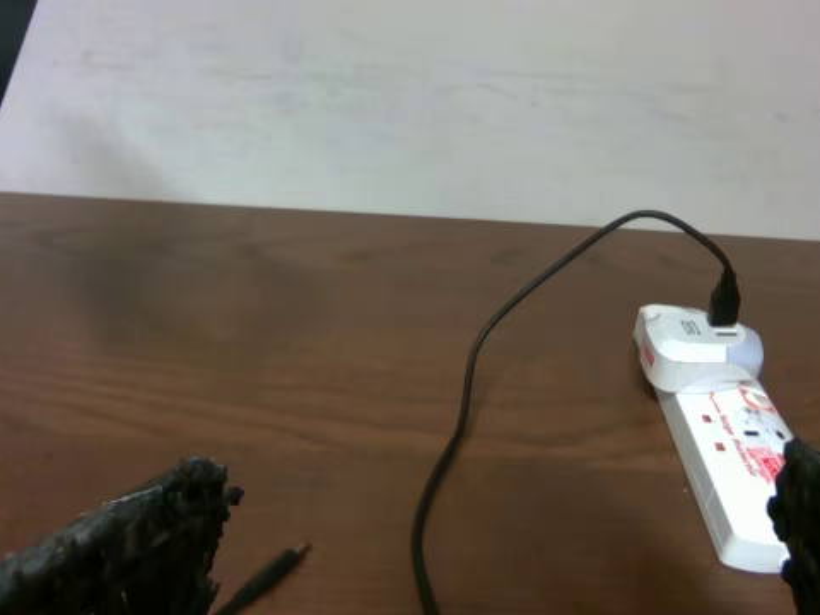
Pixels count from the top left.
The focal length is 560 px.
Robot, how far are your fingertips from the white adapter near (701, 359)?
27.8 centimeters
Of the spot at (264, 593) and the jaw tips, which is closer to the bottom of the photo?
the spot at (264, 593)
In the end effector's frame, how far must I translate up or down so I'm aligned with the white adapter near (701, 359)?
down: 10.0 centimeters
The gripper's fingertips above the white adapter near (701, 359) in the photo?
no
